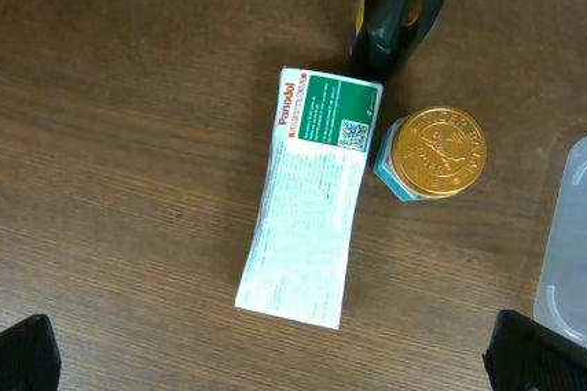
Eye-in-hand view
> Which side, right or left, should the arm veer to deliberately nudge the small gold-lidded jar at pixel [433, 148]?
Right
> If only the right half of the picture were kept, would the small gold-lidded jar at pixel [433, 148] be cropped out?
No
